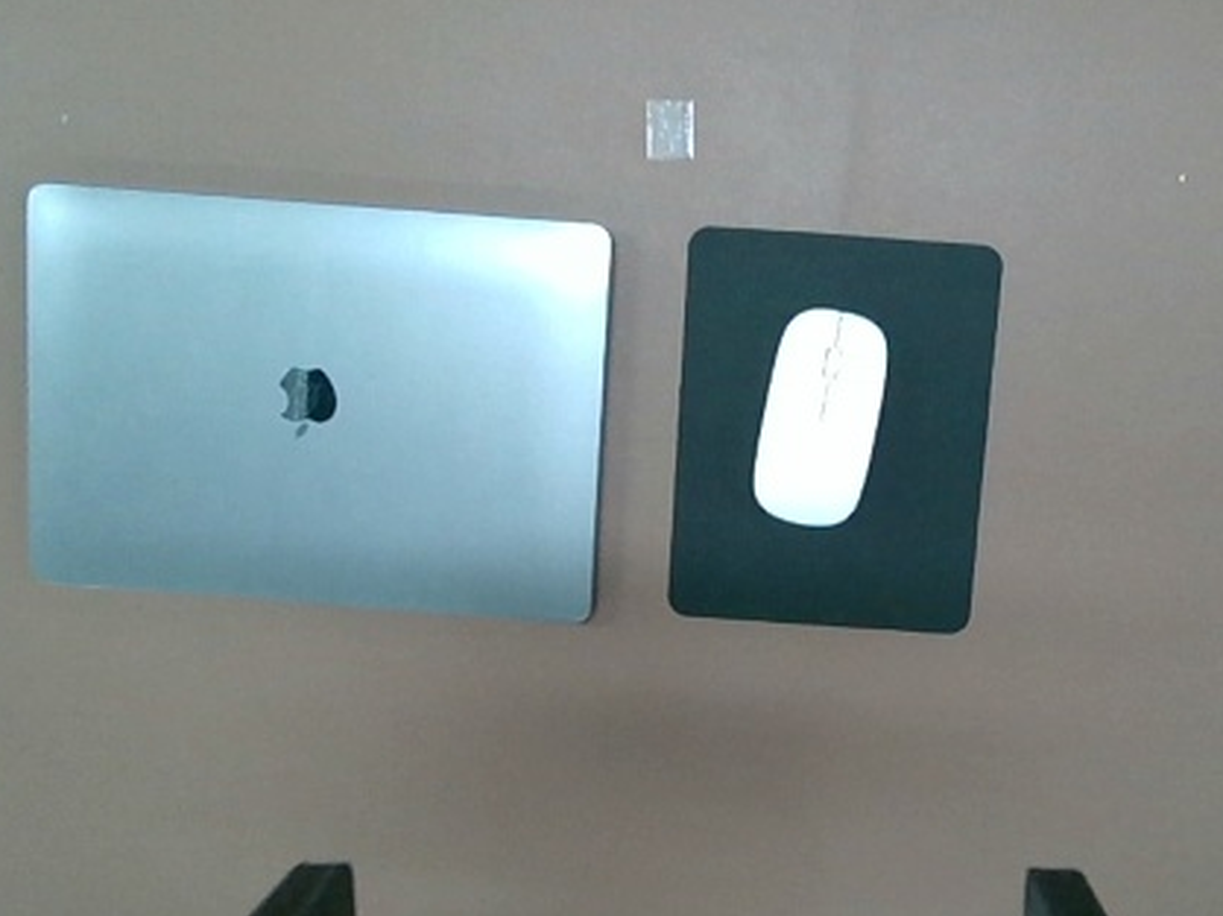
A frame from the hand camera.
Q1. Pick the bigger one in real life: the silver laptop or the white mouse.
A1. the silver laptop

Q2. hey, in this photo is the silver laptop on the left or right side of the white mouse?
A2. left

